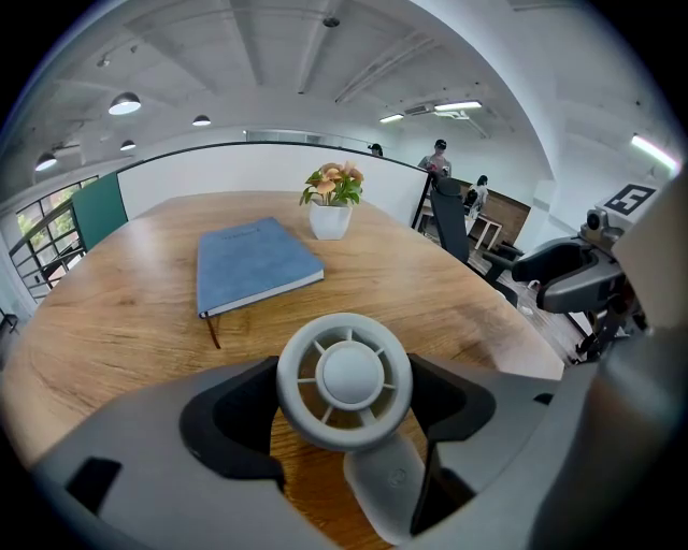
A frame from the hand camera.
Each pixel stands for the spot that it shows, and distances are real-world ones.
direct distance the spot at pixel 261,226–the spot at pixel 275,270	15.1 centimetres
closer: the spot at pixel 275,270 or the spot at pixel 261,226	the spot at pixel 275,270
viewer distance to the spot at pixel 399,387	7.2 centimetres
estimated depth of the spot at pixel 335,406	6.3 centimetres
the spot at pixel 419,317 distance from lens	18.6 centimetres
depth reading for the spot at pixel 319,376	7.1 centimetres
